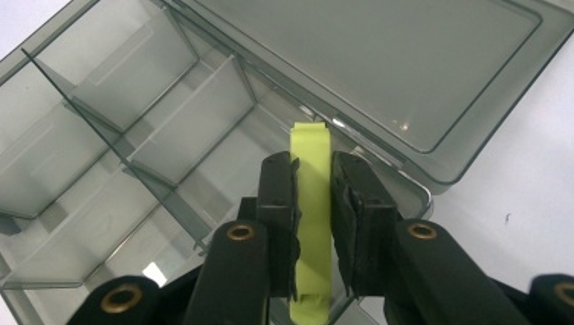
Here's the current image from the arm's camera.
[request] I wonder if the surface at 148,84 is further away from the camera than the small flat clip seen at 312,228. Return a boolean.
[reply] True
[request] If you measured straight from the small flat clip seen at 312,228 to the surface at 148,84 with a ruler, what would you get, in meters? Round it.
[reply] 0.13 m
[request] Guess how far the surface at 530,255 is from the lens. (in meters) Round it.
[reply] 0.14 m
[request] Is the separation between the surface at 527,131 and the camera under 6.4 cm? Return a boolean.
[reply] False
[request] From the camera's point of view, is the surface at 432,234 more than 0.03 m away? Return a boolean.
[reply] True
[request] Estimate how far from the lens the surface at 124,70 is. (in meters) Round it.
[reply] 0.16 m
